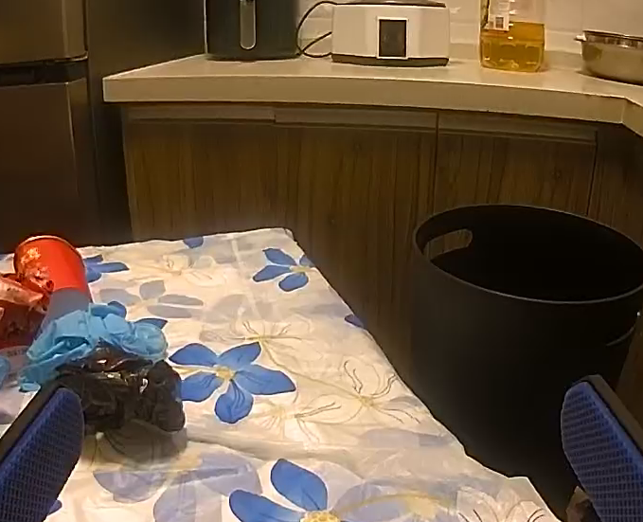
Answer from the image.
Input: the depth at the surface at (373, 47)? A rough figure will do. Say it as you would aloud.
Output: Forty-six inches.
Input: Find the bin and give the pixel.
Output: (531, 308)
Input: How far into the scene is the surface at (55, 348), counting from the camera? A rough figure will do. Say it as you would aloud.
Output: Sixteen inches.
